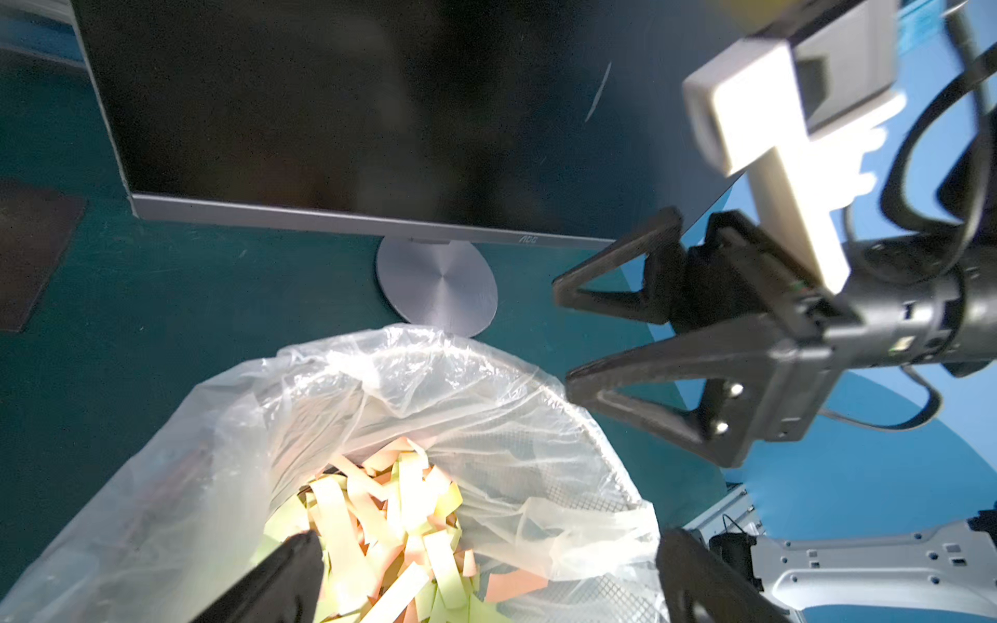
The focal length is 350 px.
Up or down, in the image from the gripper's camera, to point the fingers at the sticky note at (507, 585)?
Down

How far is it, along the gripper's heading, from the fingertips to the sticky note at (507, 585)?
93 mm

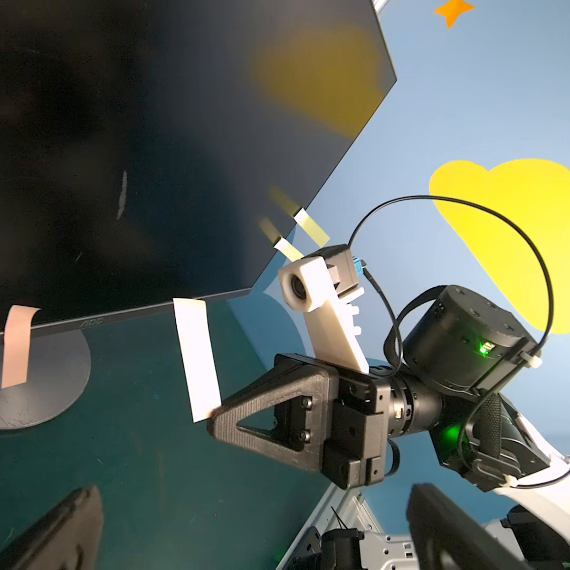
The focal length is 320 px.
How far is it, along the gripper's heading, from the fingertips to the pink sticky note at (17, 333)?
158 mm

